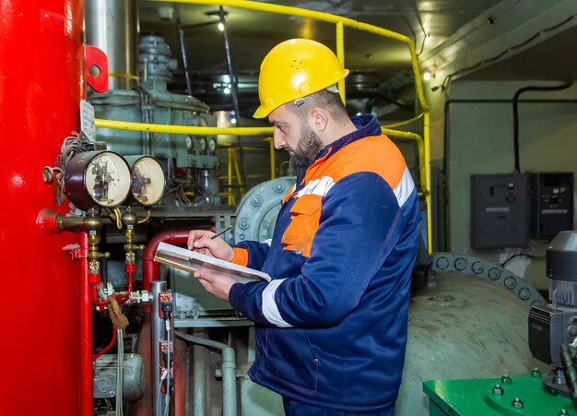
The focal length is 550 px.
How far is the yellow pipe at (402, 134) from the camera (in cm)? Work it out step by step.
Edges: (381, 131), (421, 137)
True size ~ 24.4 cm
Apparent size = sqrt((421 - 381)**2 + (137 - 131)**2) = 40 px
Depth = focal length * true size / apparent size = 550 * 24.4 / 40 = 335.5 cm
